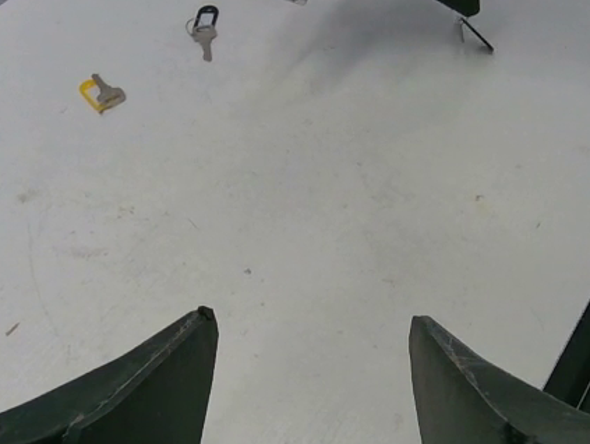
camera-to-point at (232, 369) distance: 0.379 m
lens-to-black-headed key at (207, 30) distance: 0.588 m
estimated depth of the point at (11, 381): 0.397 m
